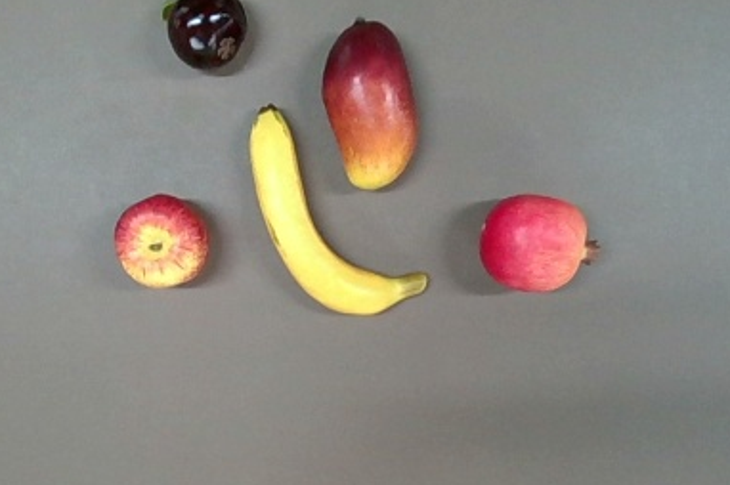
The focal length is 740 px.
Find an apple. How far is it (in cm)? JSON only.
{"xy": [163, 241], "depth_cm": 56.5}
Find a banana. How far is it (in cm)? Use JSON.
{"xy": [295, 230], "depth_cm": 58.0}
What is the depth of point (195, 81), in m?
0.602
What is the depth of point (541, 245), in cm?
53.9
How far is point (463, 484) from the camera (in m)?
0.648
